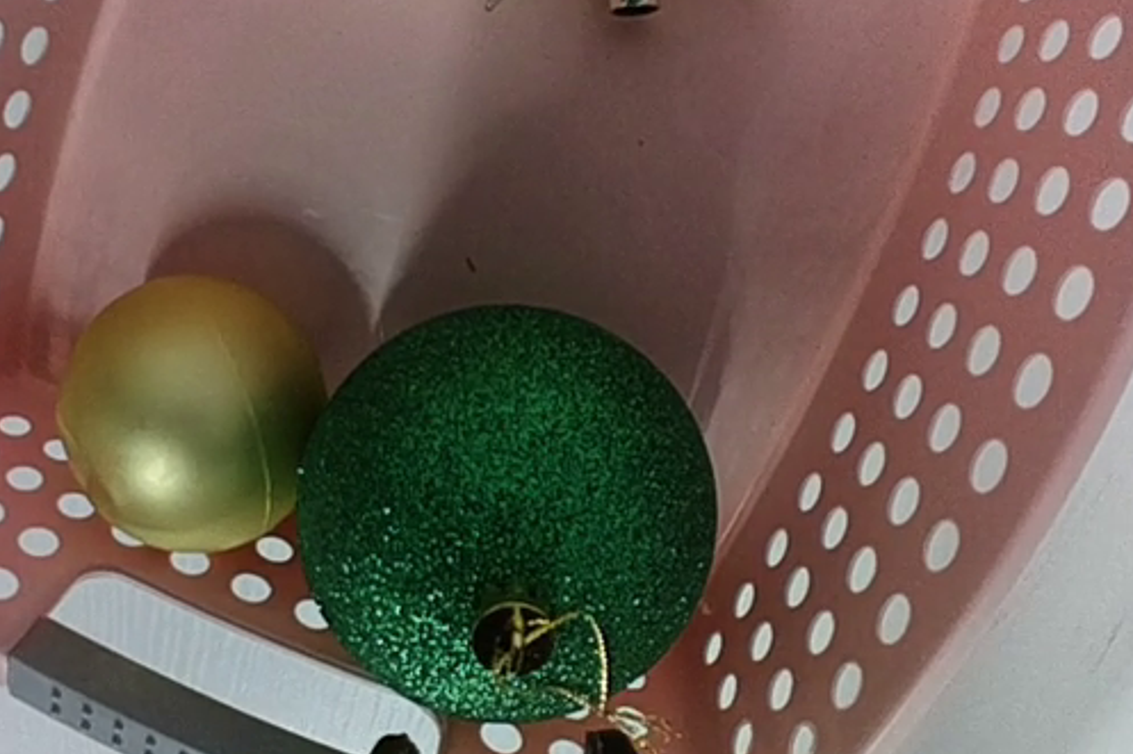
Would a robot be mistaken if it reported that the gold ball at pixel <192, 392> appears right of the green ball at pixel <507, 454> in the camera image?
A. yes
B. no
A

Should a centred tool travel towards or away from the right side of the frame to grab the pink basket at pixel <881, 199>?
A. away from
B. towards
B

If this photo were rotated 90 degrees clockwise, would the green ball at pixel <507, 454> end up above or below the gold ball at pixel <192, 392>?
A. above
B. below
B

